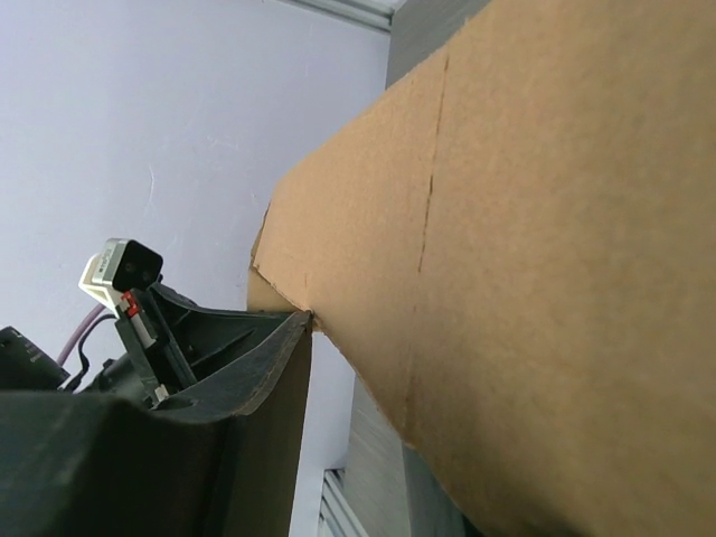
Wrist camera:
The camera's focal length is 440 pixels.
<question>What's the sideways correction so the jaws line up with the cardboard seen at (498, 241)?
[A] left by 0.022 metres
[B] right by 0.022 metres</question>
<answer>[B]</answer>
